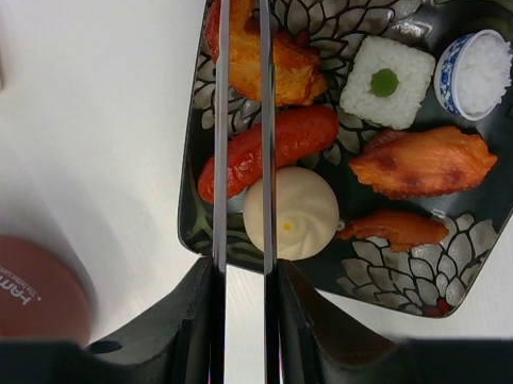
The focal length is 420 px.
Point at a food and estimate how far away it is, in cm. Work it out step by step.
Pixel: (384, 92)
Opposite edges: (373, 121), (402, 44)
Apparent span = sqrt((402 - 373)^2 + (121 - 44)^2) = 82 px
Physical span ≈ 3.9 cm
Distance = focal length * physical span / apparent span = 420 * 3.9 / 82 = 20.0 cm
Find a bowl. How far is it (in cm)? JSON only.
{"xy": [445, 80], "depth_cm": 19.9}
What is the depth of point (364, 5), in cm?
21.6
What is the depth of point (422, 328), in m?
0.302
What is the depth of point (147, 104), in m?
0.274
